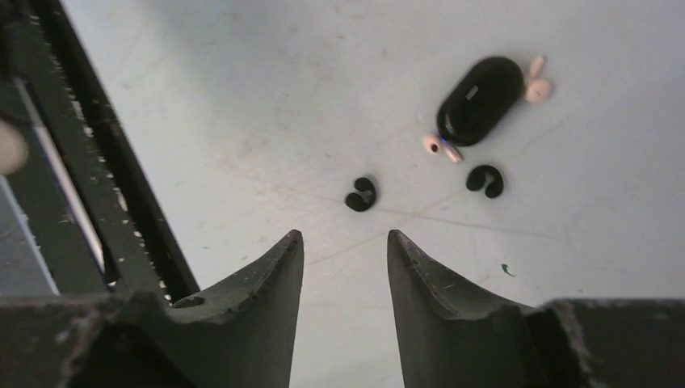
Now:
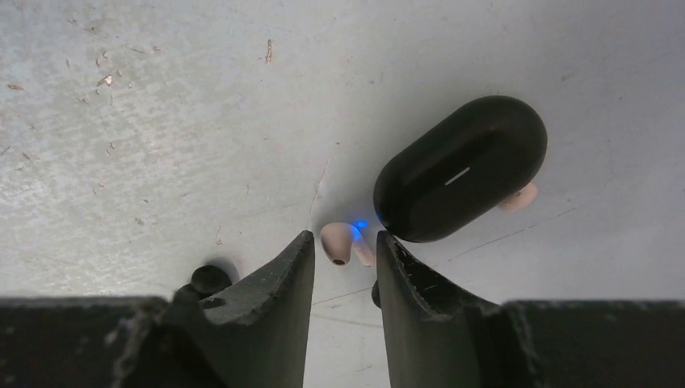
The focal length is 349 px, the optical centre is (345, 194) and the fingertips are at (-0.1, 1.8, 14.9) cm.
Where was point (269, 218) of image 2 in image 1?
[394, 142]
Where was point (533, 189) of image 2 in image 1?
[547, 84]
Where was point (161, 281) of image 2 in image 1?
[336, 197]
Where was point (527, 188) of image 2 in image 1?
[539, 86]
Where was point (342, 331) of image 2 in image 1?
[455, 233]
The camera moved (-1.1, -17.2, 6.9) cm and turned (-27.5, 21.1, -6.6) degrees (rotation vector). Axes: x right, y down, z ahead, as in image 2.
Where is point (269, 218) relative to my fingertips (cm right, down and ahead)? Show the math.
Same point in image 1: (394, 142)
Lens distortion: small
Without the rotation = (394, 142) rotated by (27.5, -21.1, 6.6) degrees = (276, -64)
Disparity in y = -64 - 218 = -282 px
Pixels from centre = -64 - 194 = -258 px
Depth = (focal length * move down - pixels from centre * move ahead) / disparity = (349 * (-17.2) - (-258) * 6.9) / (-282) = (-6002.8 - (-1780.2)) / (-282) = -4222.6 / (-282) = 15.0 cm
Right of the camera = (x - centre x) * depth / focal length = (269 - 345) * 15.0 / 349 = -3.3 cm
Down from the camera = (y - centre y) * depth / focal length = (218 - 194) * 15.0 / 349 = 1.0 cm
Offset = (right, down, depth) - fingertips = (-3.3, 1.0, 15.0) - (-0.1, 1.8, 14.9) = (-3.2, -0.8, 0.1) cm
Would the fingertips close on that exact spot? maybe
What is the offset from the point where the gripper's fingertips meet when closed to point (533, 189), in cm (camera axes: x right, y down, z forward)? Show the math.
Same point in image 1: (547, 84)
Lens distortion: small
Without the rotation = (547, 84) rotated by (27.5, -21.1, 6.6) degrees = (453, -90)
Disparity in y = -90 - 189 = -279 px
Pixels from centre = -90 - 194 = -284 px
Depth = (focal length * move down - pixels from centre * move ahead) / disparity = (349 * (-17.2) - (-284) * 6.9) / (-279) = (-6002.8 - (-1959.6)) / (-279) = -4043.2 / (-279) = 14.5 cm
Right of the camera = (x - centre x) * depth / focal length = (533 - 345) * 14.5 / 349 = 7.8 cm
Down from the camera = (y - centre y) * depth / focal length = (189 - 194) * 14.5 / 349 = -0.2 cm
Offset = (right, down, depth) - fingertips = (7.8, -0.2, 14.5) - (-0.1, 1.8, 14.9) = (7.9, -2.0, -0.4) cm
Would the fingertips close on that exact spot? no
